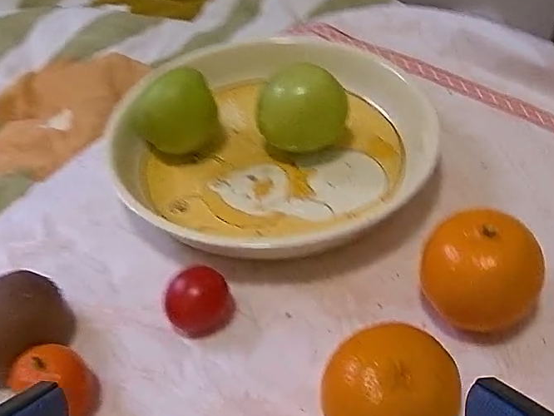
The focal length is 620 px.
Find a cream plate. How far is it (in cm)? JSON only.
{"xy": [414, 168], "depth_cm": 34.9}
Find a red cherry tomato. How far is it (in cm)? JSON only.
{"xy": [198, 302], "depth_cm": 29.4}
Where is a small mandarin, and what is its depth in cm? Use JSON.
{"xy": [76, 372], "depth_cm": 27.0}
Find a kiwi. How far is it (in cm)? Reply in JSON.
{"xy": [12, 328], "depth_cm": 27.8}
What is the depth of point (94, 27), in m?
0.832
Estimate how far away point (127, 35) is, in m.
0.829
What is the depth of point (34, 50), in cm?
81.8
